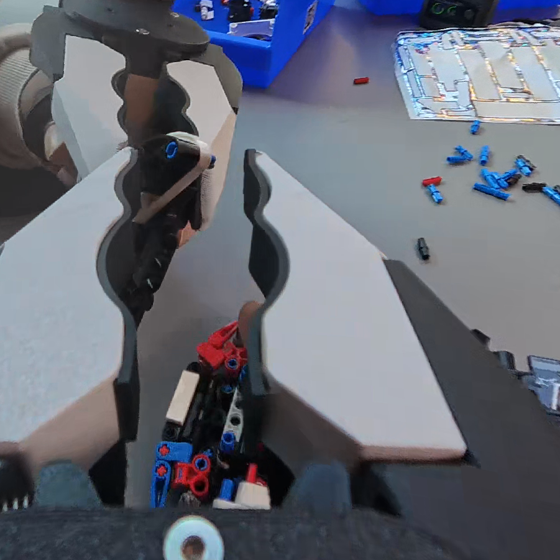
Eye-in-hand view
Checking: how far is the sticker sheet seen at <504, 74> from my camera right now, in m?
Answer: Approximately 0.502 meters.
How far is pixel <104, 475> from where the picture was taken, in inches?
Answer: About 9.1 inches.
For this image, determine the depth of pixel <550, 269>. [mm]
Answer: Approximately 351 millimeters.
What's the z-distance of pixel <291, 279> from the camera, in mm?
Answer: Maybe 91 millimeters.
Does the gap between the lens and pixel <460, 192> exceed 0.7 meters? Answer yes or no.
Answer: no
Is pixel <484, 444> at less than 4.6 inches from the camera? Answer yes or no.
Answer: yes
